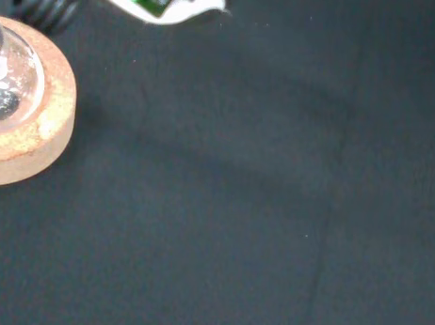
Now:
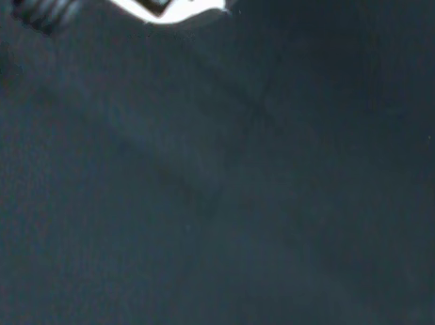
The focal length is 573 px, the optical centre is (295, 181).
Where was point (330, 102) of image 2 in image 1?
[430, 81]
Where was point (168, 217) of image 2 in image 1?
[284, 226]
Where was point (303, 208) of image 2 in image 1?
[428, 194]
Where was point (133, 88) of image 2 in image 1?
[223, 109]
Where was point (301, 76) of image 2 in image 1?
[392, 62]
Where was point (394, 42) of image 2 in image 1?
out of view
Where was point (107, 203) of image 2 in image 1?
[222, 221]
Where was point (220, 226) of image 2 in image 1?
[341, 226]
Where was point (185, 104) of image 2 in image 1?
[278, 114]
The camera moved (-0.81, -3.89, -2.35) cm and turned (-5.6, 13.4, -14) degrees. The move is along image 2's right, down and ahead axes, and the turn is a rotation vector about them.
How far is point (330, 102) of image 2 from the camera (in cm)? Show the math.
Same point in image 1: (430, 81)
Lens distortion: small
With the camera's turn undone = (430, 81) rotated by (5.6, -13.4, 14) degrees = (323, 46)
Disparity in y = 46 - 102 = -56 px
Pixels from centre = 46 - 181 = -135 px
Depth = (focal length × move down - pixels from centre × move ahead) / disparity = (573 × (-3.89) - (-135) × (-2.35)) / (-56) = (-2228.97 - 317.25) / (-56) = -2546.22 / (-56) = 45.5 cm
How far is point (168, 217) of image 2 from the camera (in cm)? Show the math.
Same point in image 1: (284, 226)
Lens distortion: small
With the camera's turn undone = (284, 226) rotated by (5.6, -13.4, 14) degrees = (144, 150)
Disparity in y = 150 - 217 = -67 px
Pixels from centre = 150 - 181 = -31 px
Depth = (focal length × move down - pixels from centre × move ahead) / disparity = (573 × (-3.89) - (-31) × (-2.35)) / (-67) = (-2228.97 - 72.85) / (-67) = -2301.82 / (-67) = 34.4 cm
